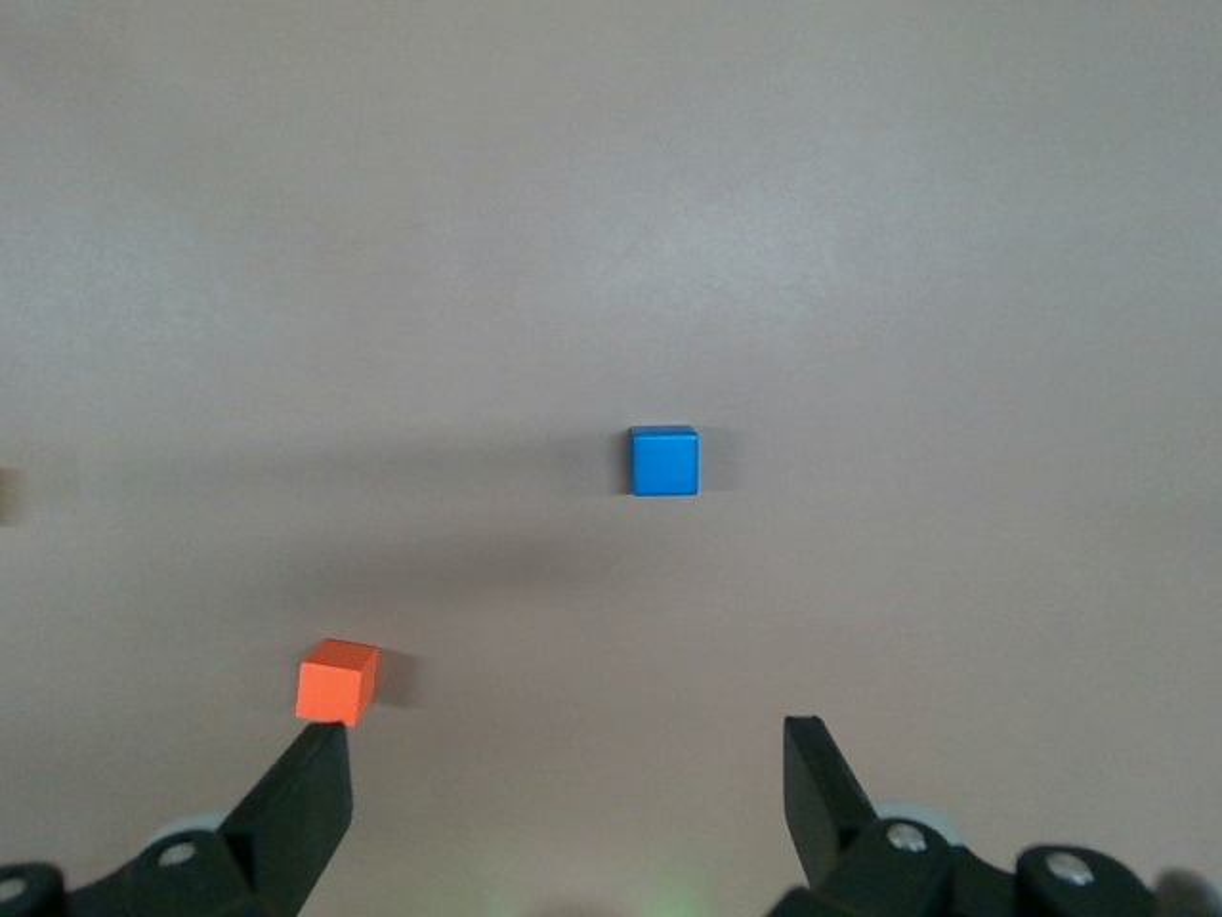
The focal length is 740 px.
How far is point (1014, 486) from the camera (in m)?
0.618
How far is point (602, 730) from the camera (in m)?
0.656
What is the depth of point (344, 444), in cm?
61.2
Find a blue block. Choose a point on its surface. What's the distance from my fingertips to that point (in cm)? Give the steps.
Where the fingertips would meet: at (567, 730), depth ≈ 16.4 cm
Blue block: at (665, 463), depth ≈ 56.7 cm
Ahead = object depth - fingertip depth = 56.7 - 16.4 = 40.3 cm
Right of the fingertips ≈ 4.9 cm
Down from the fingertips ≈ -5.8 cm
Total distance = √(ahead² + right² + down²) = √(40.3² + 4.9² + (-5.8)²) = 41.0 cm
